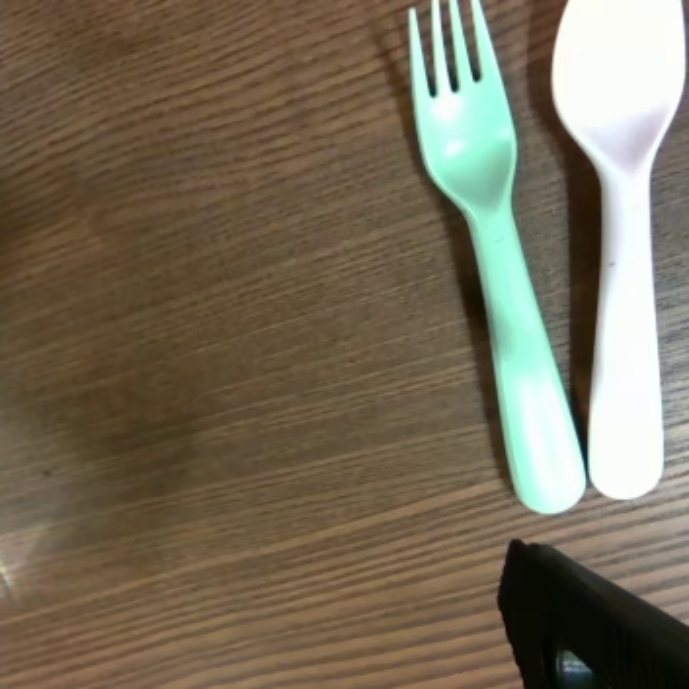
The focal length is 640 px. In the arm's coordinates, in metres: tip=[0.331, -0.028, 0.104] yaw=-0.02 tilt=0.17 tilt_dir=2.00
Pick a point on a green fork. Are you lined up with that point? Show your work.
Green fork: at (498, 319)
Where the gripper would land: (281, 345)
Offset right in the image ≈ 0.065 m
Offset up in the image ≈ 0.013 m
Image right, in the arm's axes = (cos(yaw), sin(yaw)) = (cos(-0.02), sin(-0.02)) = (1.000, -0.020)
Image up, in the arm's axes = (-sin(yaw), cos(yaw)) = (0.020, 1.000)
Move = offset right × image right + offset up × image up = 0.065 × (1.000, -0.020) + 0.013 × (0.020, 1.000) = (0.065, 0.012) m
New position = tip + move = (0.331, -0.028) + (0.065, 0.012) = (0.396, -0.016) m
Length of the move = √(0.065² + 0.012²) = 0.066 m
Lined up (within 0.02 m)? 0.066 ≥ 0.02, so no
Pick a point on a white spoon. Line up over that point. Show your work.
White spoon: at (621, 280)
Where the gripper would land: (281, 345)
Offset right in the image ≈ 0.097 m
Offset up in the image ≈ 0.026 m
Image right, in the arm's axes = (cos(yaw), sin(yaw)) = (cos(-0.02), sin(-0.02)) = (1.000, -0.020)
Image up, in the arm's axes = (-sin(yaw), cos(yaw)) = (0.020, 1.000)
Move = offset right × image right + offset up × image up = 0.097 × (1.000, -0.020) + 0.026 × (0.020, 1.000) = (0.098, 0.024) m
New position = tip + move = (0.331, -0.028) + (0.098, 0.024) = (0.429, -0.004) m
Length of the move = √(0.098² + 0.024²) = 0.101 m
Lined up before the move (within 0.02 m)? 0.101 ≥ 0.02, so no
